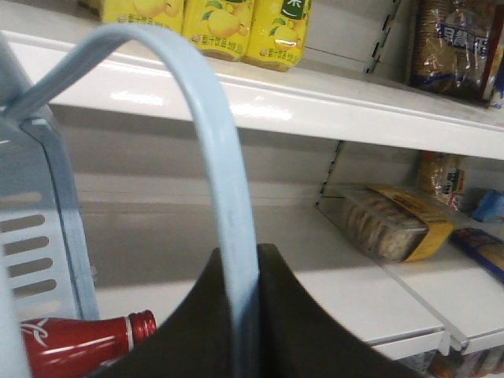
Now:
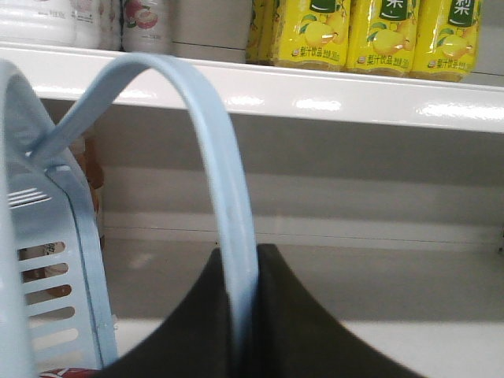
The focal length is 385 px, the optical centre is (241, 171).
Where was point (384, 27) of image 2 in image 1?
[220, 6]
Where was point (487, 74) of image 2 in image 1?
[322, 50]
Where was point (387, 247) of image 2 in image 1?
hidden
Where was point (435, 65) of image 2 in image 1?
[267, 54]
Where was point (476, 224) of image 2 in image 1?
[301, 183]
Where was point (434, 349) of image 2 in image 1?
hidden
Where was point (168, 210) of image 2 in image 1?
out of view
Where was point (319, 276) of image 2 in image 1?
[157, 236]
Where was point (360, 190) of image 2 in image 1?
hidden
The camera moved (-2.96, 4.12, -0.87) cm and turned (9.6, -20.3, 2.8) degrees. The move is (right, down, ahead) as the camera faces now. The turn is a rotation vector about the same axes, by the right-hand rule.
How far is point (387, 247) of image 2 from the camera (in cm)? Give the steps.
Same point in image 1: hidden, so can't triangulate
Depth by eye ≈ 69.3 cm
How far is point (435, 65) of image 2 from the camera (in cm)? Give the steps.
Same point in image 1: (267, 54)
Lens distortion: small
Corrected for the turn = (267, 54) rotated by (-9.6, 20.3, -2.8) degrees = (405, 110)
Disparity in y = 110 − 65 = 45 px
Pixels from centre = 110 − 171 = -61 px
Depth = (focal length × move down − pixels from centre × move ahead) / disparity = (385 × 4.12 − (-61) × (-0.87)) / 45 = (1586.2 − 53.07) / 45 = 1533.13 / 45 = 34.1 cm
